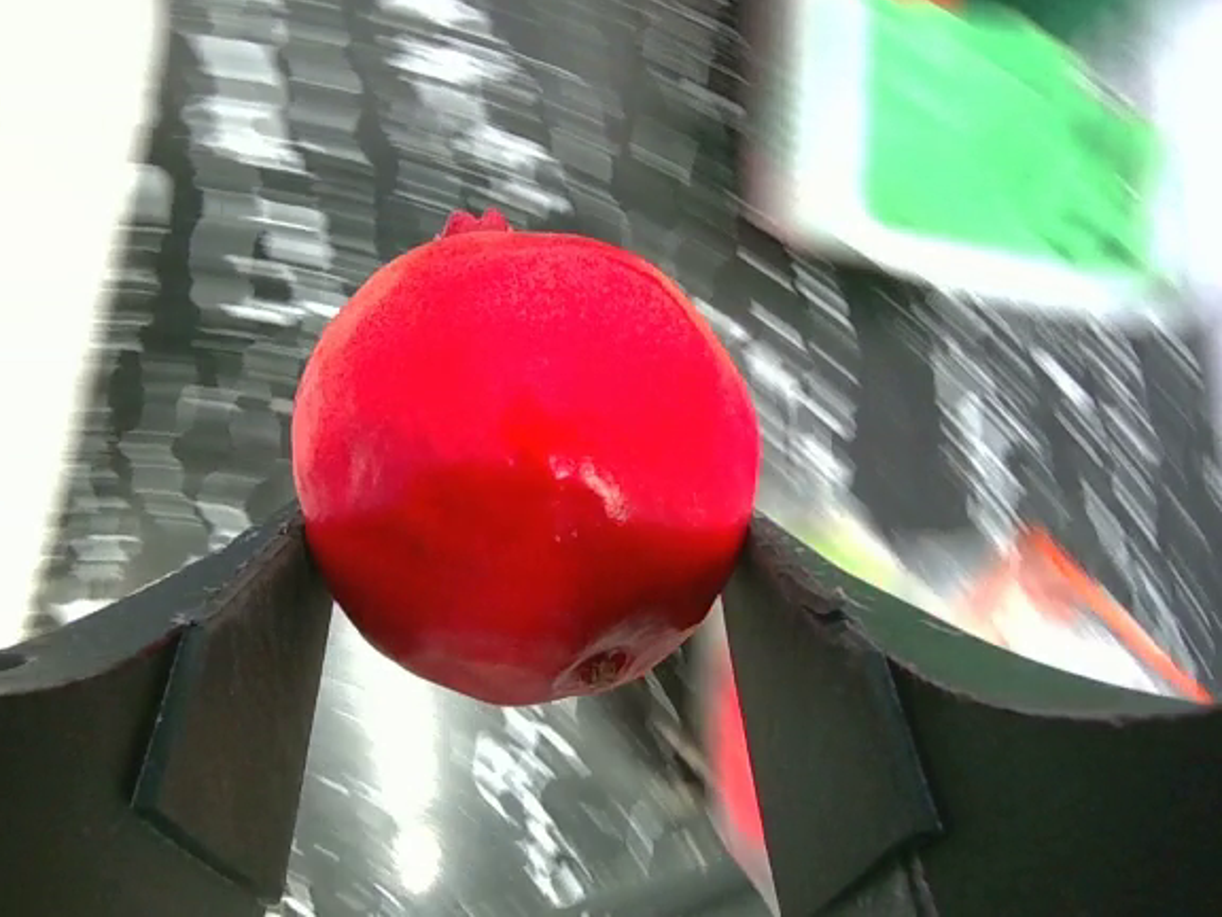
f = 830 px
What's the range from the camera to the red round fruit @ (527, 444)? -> Around 10.4cm.
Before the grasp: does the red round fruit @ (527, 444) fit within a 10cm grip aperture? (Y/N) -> Y
